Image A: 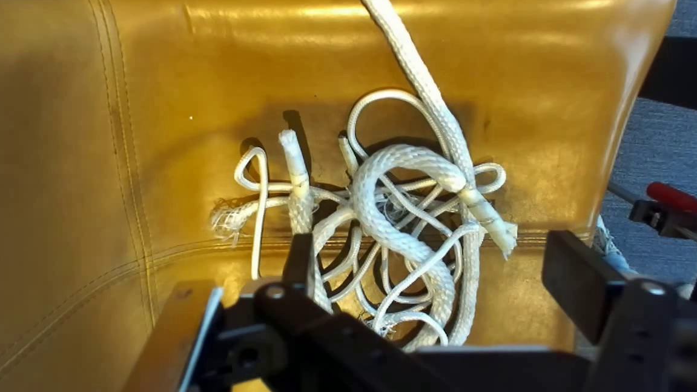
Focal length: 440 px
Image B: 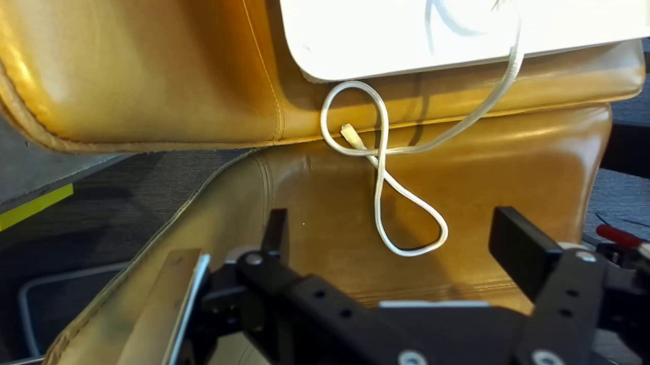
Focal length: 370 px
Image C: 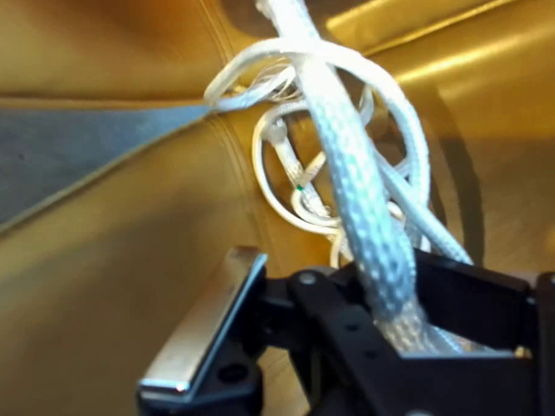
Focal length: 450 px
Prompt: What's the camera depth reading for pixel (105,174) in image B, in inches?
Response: Its depth is about 41.7 inches.

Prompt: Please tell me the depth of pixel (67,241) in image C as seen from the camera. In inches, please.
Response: 8.9 inches, roughly.

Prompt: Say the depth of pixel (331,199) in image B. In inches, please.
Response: It's about 16.1 inches away.

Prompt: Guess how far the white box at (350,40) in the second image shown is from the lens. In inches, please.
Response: Close to 14.8 inches.

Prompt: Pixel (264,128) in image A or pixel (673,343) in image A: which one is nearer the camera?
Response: Should be pixel (673,343) in image A.

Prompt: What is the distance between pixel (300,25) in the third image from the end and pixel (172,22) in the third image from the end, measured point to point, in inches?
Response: Estimated: 3.4 inches.

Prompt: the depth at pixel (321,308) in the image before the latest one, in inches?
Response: About 3.5 inches.

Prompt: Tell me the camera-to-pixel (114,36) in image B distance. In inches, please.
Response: Around 5.8 inches.

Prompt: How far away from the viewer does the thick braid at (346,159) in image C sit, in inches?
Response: Around 5.3 inches.

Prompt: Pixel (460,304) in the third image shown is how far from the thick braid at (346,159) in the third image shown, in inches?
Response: Straight line: 2.1 inches.

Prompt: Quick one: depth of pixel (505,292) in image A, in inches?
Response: 16.5 inches or so.

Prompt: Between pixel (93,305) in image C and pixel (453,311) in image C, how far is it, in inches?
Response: roughly 7.0 inches

